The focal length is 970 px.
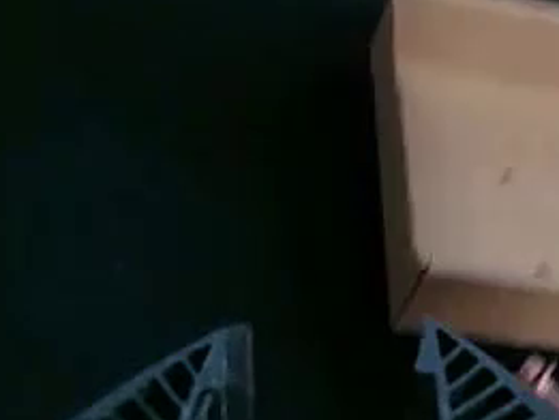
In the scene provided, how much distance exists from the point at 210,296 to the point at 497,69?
18.4 centimetres

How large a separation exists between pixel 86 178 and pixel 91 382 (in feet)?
0.271

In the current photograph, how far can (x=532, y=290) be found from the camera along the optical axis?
0.337 metres

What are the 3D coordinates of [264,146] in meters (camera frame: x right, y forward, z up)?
(-0.006, 0.390, 0.025)

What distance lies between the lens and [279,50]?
43.0cm

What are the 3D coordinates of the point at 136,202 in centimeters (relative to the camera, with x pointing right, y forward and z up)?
(-5.2, 35.5, 0.3)

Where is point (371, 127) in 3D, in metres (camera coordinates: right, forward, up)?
(0.039, 0.414, 0.035)

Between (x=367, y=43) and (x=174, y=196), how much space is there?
136 mm

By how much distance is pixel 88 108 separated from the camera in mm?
380

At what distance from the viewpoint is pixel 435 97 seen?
1.404 feet

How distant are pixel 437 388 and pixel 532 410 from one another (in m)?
0.012

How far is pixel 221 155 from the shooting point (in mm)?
382

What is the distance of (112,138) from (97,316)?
8.0 centimetres

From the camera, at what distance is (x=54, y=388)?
301 mm

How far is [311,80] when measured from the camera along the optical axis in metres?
0.423

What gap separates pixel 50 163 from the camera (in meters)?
0.357

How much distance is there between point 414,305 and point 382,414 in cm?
4.0

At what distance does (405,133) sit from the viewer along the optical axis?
14.64 inches
